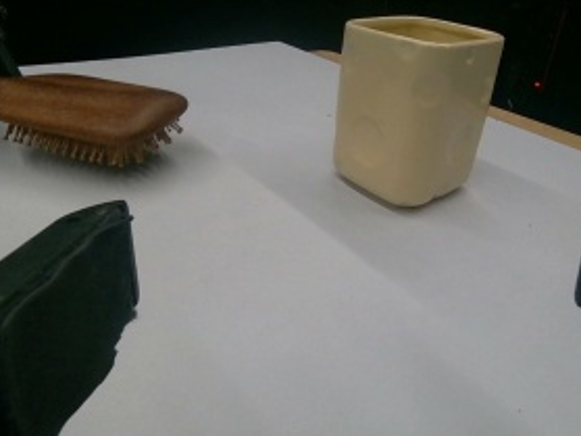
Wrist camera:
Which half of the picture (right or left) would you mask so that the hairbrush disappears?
Left.
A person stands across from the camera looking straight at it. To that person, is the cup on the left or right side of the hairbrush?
Left.
